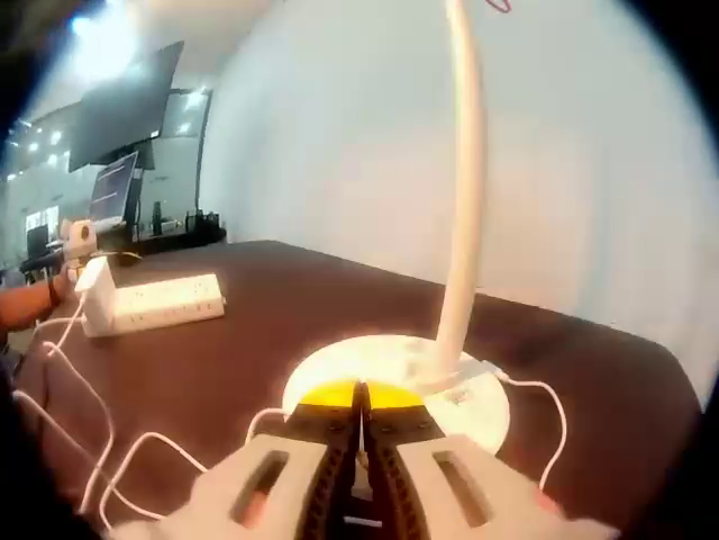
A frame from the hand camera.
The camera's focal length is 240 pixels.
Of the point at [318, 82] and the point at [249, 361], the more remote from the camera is the point at [318, 82].
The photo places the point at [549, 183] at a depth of 0.27m.
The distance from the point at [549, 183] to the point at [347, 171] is 0.46m.
